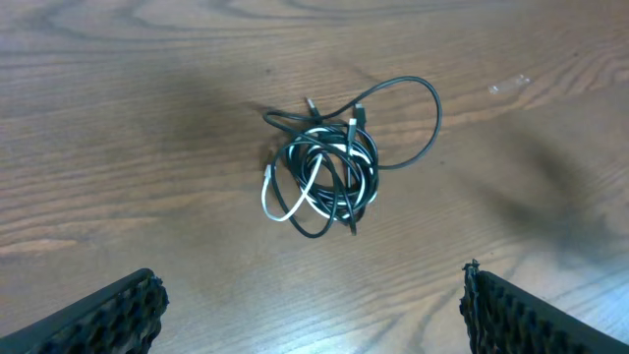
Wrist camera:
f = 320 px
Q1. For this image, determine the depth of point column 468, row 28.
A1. 49.8 centimetres

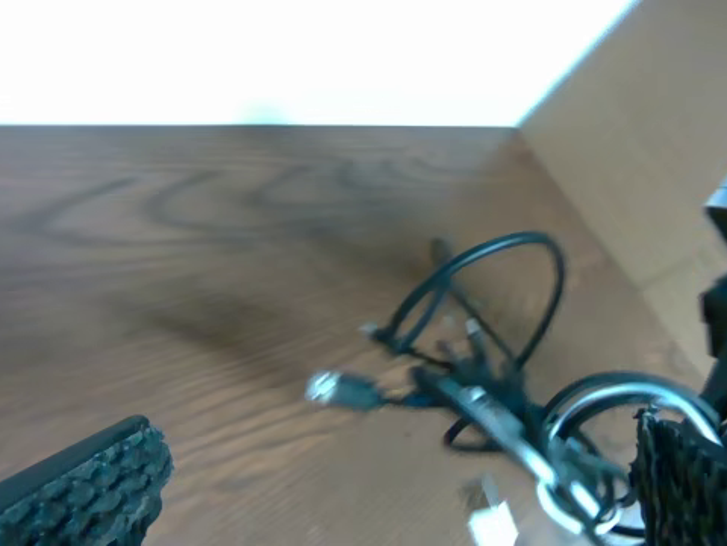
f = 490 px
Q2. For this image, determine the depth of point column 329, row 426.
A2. 42.4 centimetres

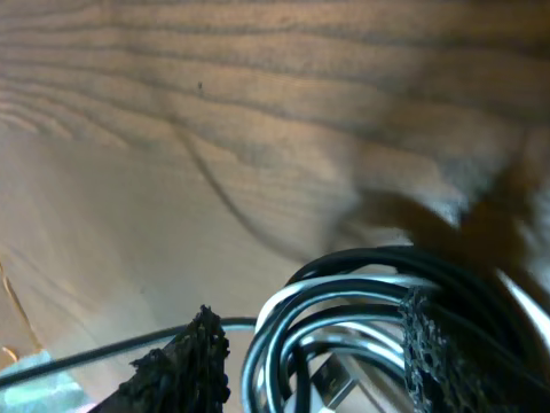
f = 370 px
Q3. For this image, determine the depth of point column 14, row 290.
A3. 72.1 centimetres

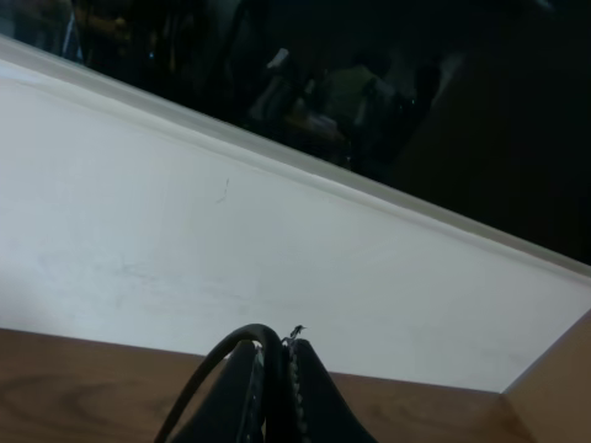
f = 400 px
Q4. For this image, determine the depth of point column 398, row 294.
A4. 72.3 centimetres

